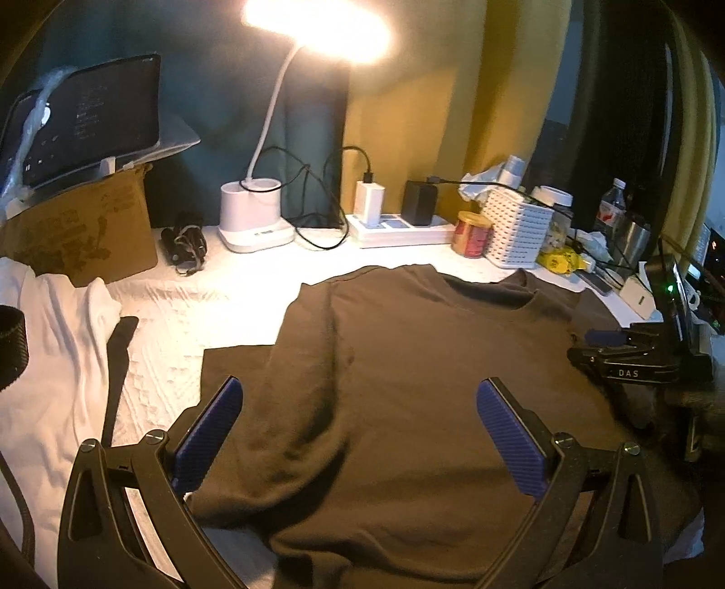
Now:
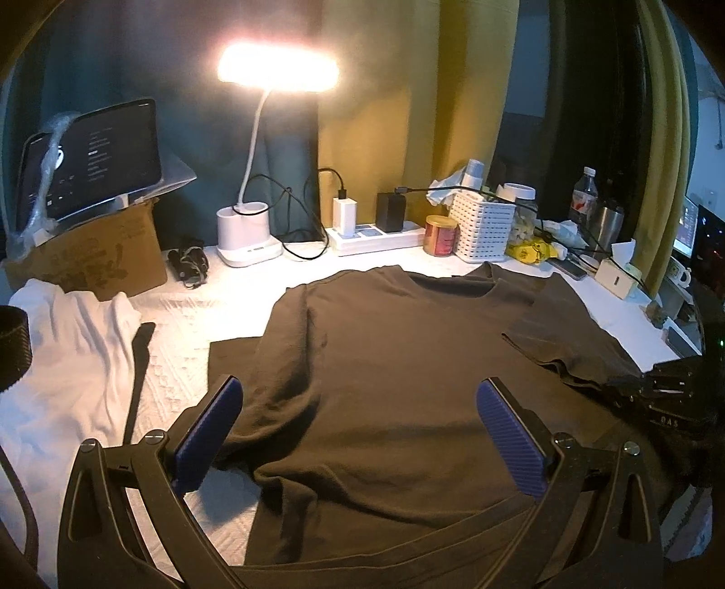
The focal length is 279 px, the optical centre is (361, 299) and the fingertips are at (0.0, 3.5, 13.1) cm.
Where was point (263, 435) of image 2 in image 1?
[281, 497]
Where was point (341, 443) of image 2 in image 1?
[378, 495]
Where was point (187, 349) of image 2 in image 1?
[176, 355]
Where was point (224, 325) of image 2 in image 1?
[223, 326]
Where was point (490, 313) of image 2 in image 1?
[530, 328]
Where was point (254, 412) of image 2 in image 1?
[268, 464]
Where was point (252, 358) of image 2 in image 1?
[260, 374]
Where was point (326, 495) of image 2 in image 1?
[361, 561]
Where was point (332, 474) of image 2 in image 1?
[371, 538]
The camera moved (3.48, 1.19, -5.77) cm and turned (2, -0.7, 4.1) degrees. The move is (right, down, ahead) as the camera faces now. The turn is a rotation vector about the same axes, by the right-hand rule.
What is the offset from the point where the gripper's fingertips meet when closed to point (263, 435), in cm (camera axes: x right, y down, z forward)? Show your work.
Same point in image 1: (281, 497)
Lens distortion: too large to triangulate
Depth ≈ 16.4 cm
Right of the camera ≈ -6.6 cm
Down from the camera ≈ 9.2 cm
From the fingertips = (right, down, depth) − fingertips = (-6.6, 9.2, 16.4) − (0.0, 3.5, 13.1) = (-6.6, 5.7, 3.3) cm
Between the fingers? no
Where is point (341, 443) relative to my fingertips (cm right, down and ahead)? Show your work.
Same point in image 1: (378, 495)
Lens distortion: too large to triangulate
Depth ≈ 18.7 cm
Right of the camera ≈ -1.5 cm
Down from the camera ≈ 10.7 cm
From the fingertips = (right, down, depth) − fingertips = (-1.5, 10.7, 18.7) − (0.0, 3.5, 13.1) = (-1.5, 7.2, 5.6) cm
Between the fingers? no
